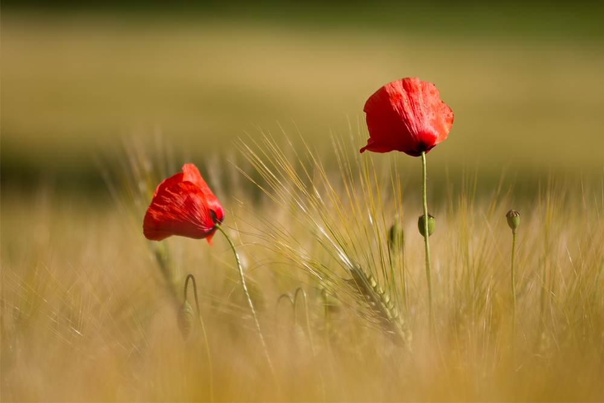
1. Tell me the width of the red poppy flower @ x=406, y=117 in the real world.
2.2 in
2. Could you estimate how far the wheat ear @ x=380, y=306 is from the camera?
19.5 in
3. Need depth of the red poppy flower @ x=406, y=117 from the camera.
19.2 in
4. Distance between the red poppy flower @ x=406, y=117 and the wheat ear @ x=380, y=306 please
5.1 in
